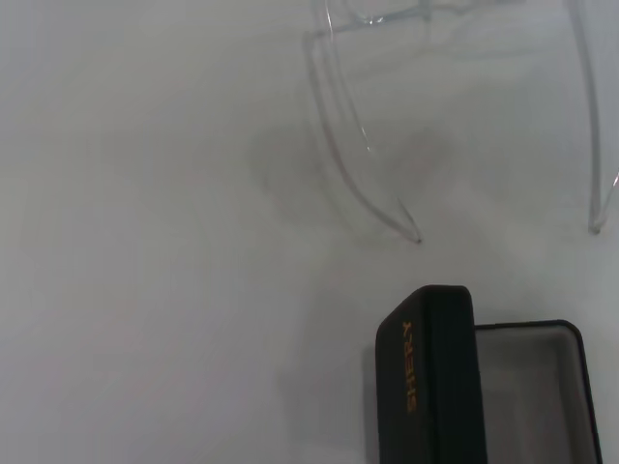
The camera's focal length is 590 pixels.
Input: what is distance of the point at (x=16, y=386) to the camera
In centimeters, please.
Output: 31.6
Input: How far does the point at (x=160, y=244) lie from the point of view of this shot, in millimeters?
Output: 327
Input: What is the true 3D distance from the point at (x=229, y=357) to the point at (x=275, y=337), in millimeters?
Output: 25
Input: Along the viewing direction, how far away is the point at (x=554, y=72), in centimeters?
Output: 30.9
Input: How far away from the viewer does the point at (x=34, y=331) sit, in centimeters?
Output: 32.6
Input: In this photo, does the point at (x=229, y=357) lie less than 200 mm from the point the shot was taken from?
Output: No.
